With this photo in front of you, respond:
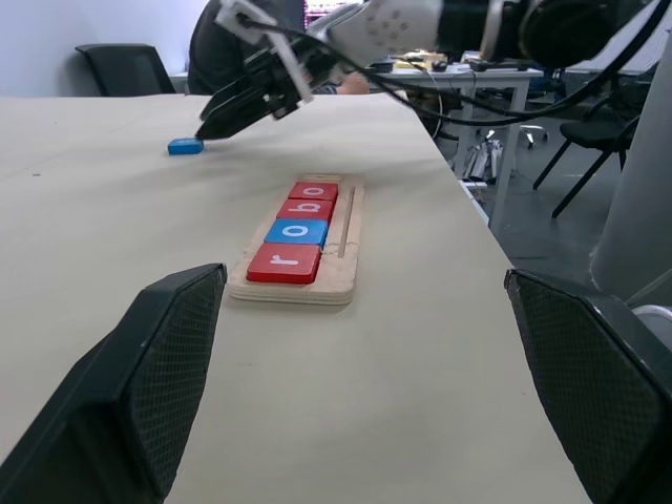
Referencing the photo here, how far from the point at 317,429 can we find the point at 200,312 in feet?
0.201

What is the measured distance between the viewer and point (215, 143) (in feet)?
1.372

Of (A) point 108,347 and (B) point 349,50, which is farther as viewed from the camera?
(B) point 349,50

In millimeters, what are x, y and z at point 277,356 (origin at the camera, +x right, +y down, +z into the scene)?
(-22, 39, 155)

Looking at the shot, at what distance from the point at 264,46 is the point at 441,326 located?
29.7 cm

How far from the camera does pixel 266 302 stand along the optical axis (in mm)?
187

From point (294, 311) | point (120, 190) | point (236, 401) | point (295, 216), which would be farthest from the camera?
point (120, 190)

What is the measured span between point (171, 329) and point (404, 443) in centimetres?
8.3

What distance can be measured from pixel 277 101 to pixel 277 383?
0.290 meters

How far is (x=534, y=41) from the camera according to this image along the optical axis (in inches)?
11.91

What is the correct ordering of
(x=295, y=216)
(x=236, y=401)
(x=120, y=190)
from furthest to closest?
(x=120, y=190) > (x=295, y=216) > (x=236, y=401)

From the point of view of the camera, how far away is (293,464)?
11.2 centimetres

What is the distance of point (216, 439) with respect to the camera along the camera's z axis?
0.117m

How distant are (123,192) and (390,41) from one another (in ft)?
0.806

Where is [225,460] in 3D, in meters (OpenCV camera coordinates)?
(-0.030, 0.056, 0.111)

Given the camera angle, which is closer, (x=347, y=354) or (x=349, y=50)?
(x=347, y=354)

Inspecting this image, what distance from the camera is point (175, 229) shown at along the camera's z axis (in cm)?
25.3

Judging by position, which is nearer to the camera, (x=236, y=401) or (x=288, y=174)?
(x=236, y=401)

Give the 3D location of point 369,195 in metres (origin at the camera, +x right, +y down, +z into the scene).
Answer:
(0.024, -0.043, 0.301)

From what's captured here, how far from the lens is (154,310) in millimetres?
69

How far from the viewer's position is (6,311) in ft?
0.592

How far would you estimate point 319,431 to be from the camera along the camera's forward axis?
0.408ft

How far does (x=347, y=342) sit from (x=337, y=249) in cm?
6.4
